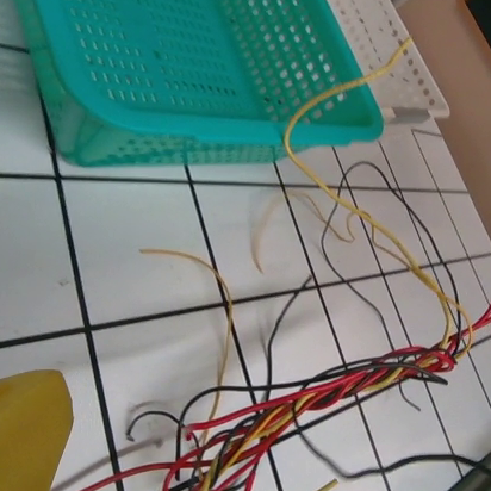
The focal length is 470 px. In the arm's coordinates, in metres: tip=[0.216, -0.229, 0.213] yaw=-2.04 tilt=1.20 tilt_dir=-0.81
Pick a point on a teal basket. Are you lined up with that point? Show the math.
Teal basket: pixel (179, 47)
Where the gripper would land, going straight down: (15, 484)
Error right in the picture ~ 0.024 m
Error up in the picture ~ 0.351 m
Picture right, in the arm's axes = (cos(yaw), sin(yaw)) = (cos(-2.04), sin(-2.04)) = (-0.452, -0.892)
Picture up, in the arm's axes = (-sin(yaw), cos(yaw)) = (0.892, -0.452)
Move = error right * picture right + error up * picture up = 0.024 * (-0.452, -0.892) + 0.351 * (0.892, -0.452) = (0.302, -0.180) m
New position = tip + move = (0.216, -0.229) + (0.302, -0.180) = (0.518, -0.409) m
Length of the move = sqrt(0.302**2 + (-0.180)**2) = 0.352 m
Lined up (within 0.02 m)? 0.352 >= 0.02, so no
